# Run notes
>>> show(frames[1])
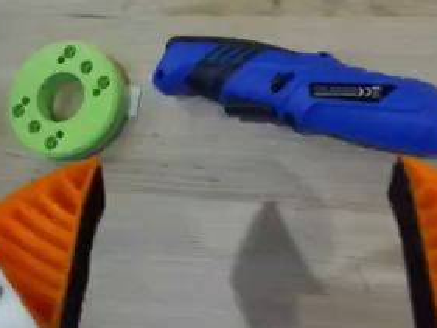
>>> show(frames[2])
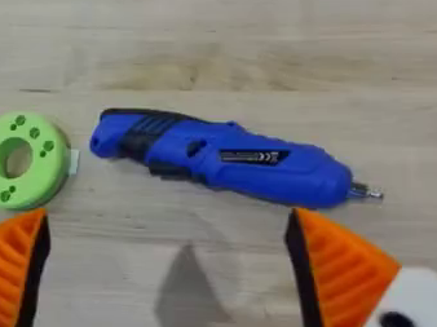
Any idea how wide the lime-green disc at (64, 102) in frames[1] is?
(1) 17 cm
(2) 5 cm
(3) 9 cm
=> 3
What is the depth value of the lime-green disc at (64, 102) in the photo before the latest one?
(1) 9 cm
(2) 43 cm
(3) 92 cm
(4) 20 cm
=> 2
